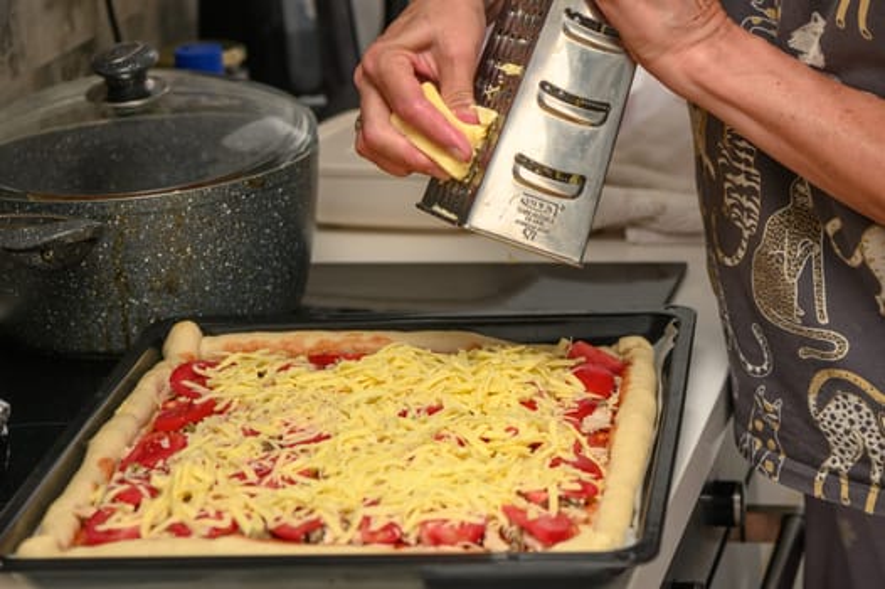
the pot lid knob width across: 0.05 m
the grated cheese pile length estimate: 0.34 m
which farther the sliced tomato at pixel <542, 525> vs the pot lid knob: The pot lid knob
